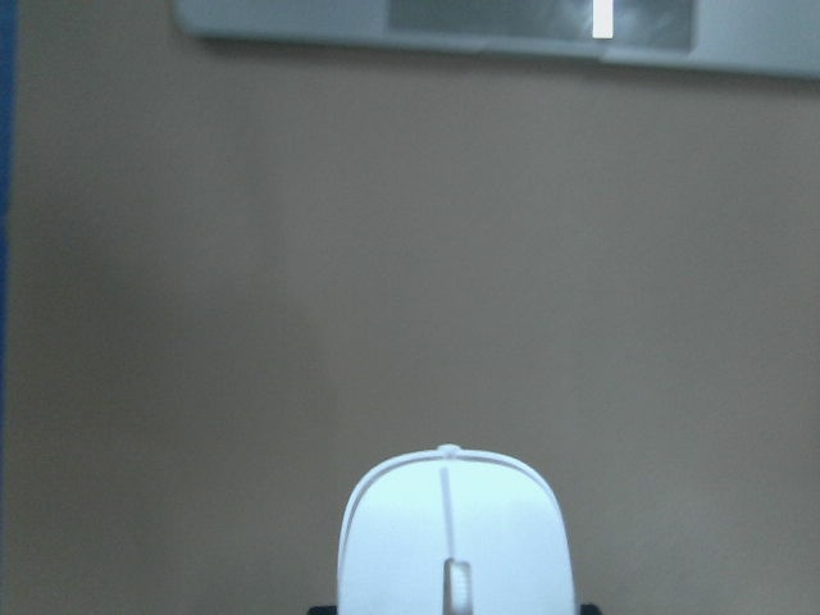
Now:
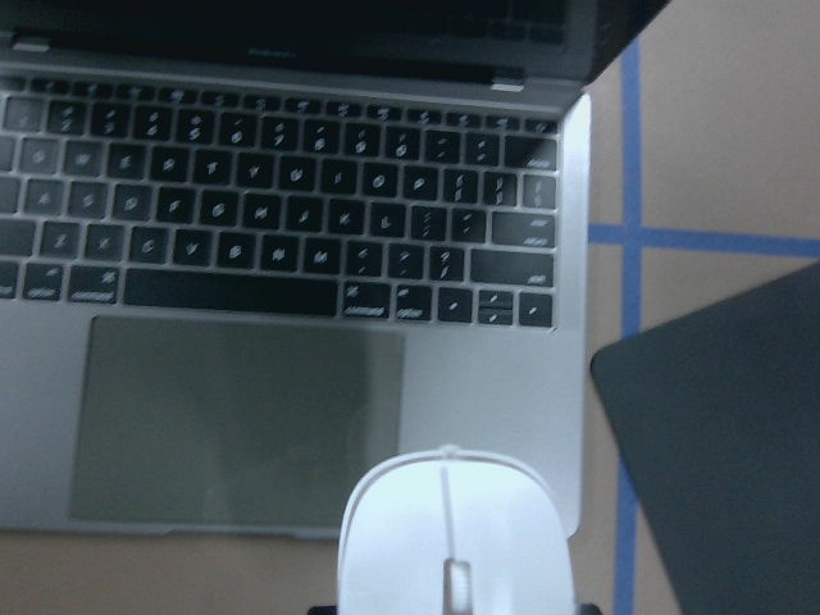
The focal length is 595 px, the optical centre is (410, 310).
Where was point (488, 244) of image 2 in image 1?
out of view
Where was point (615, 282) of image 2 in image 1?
out of view
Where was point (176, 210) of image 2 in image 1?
out of view
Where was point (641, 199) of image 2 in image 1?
out of view
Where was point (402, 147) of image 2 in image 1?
out of view
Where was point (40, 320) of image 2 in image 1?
out of view
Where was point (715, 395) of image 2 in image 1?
out of view
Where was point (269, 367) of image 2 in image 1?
out of view
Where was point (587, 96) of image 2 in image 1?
out of view
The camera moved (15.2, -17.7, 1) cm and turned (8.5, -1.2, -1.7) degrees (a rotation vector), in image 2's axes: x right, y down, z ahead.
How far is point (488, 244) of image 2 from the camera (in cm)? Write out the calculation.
Same point in image 1: out of view, so can't triangulate
Depth ≈ 28.0 cm
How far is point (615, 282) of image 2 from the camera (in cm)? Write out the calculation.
Same point in image 1: out of view, so can't triangulate
Depth ≈ 29.2 cm
